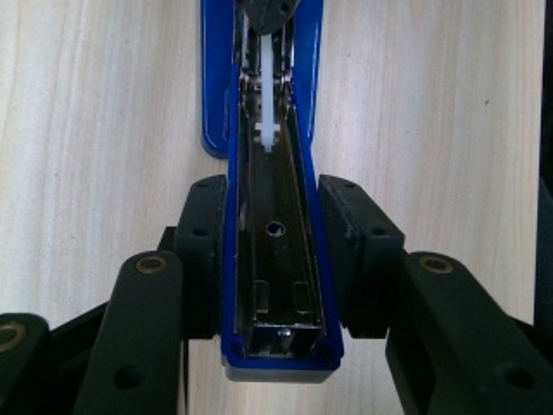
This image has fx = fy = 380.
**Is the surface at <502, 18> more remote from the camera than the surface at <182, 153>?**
Yes

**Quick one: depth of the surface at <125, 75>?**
6.5 in

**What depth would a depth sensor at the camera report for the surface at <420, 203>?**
7.1 in

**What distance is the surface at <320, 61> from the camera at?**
7.0 in

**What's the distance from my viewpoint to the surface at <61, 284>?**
6.1 in

